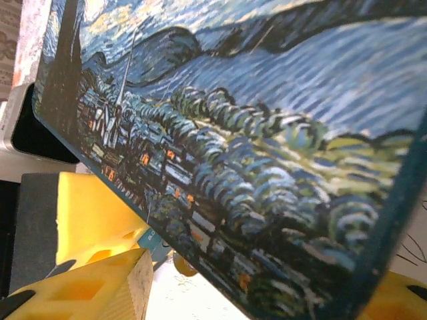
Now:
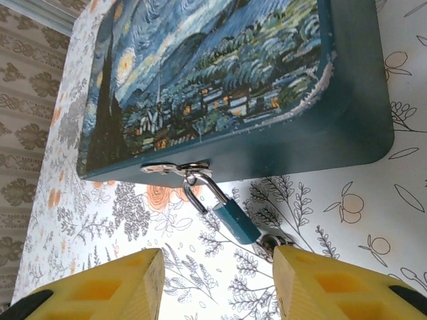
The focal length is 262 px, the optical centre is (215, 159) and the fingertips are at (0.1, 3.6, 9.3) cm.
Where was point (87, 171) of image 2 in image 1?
[40, 114]
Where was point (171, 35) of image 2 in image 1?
out of view
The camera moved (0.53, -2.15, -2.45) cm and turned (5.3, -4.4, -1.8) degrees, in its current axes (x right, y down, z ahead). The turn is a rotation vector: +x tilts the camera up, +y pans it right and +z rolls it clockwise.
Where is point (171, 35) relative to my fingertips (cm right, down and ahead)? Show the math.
Match in image 1: out of view, so can't triangulate
Estimated depth ≈ 11.5 cm
Right of the camera = (x - centre x) · depth / focal length = (171 - 215) · 11.5 / 262 = -1.9 cm
Down from the camera = (y - centre y) · depth / focal length = (35 - 159) · 11.5 / 262 = -5.4 cm
From the fingertips = (right, down, depth) - fingertips = (-1.9, -5.4, 11.5) - (0.1, 3.6, 9.3) = (-2.0, -9.0, 2.2) cm
Is that point where the fingertips would close? no
